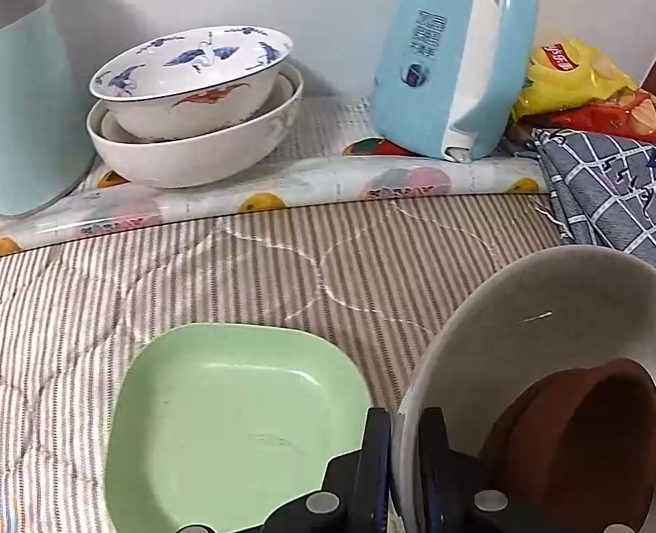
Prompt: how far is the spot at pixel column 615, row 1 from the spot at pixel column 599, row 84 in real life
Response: approx 18.1cm

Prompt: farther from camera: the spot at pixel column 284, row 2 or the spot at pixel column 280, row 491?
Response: the spot at pixel column 284, row 2

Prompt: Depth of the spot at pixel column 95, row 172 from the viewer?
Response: Roughly 38.2cm from the viewpoint.

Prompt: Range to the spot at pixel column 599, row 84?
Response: The spot at pixel column 599, row 84 sits about 39.3cm away.

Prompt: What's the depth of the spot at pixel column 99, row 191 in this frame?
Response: About 35.2cm from the camera.

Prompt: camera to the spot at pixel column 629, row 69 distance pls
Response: Depth: 50.0cm.

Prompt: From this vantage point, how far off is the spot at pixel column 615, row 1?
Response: It's roughly 40.2cm from the lens.

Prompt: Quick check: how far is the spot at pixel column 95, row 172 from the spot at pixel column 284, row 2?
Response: It's about 26.1cm.

